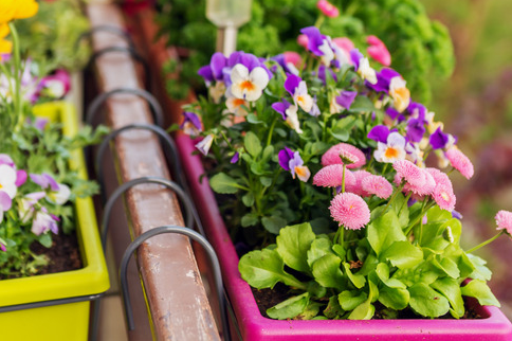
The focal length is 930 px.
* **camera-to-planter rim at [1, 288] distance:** 66.0cm
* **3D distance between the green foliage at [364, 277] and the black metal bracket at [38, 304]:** 23.5cm
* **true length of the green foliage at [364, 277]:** 16.9cm
